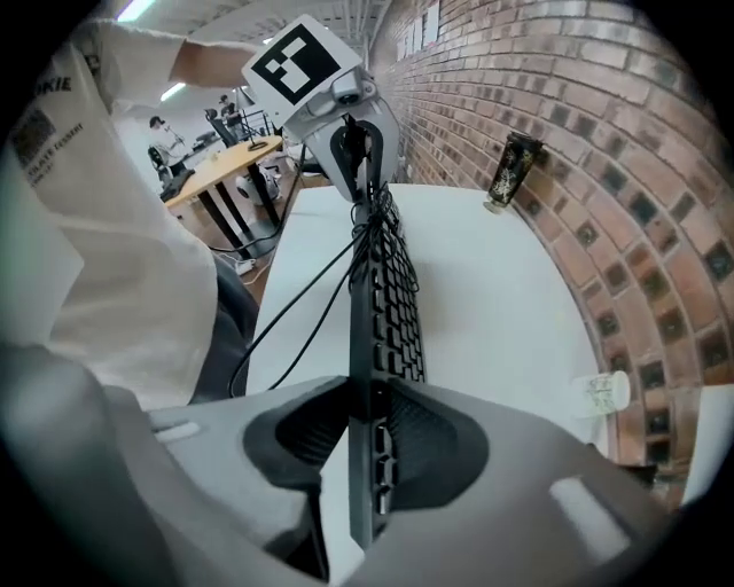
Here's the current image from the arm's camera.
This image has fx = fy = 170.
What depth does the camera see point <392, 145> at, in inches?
approximately 6.1in

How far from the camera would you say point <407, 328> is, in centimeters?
approximately 14.9cm

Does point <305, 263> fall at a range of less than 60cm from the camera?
yes

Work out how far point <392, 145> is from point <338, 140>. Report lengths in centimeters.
approximately 5.8cm

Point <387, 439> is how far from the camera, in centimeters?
approximately 8.7cm

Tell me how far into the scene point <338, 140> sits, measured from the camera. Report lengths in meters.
approximately 0.149m

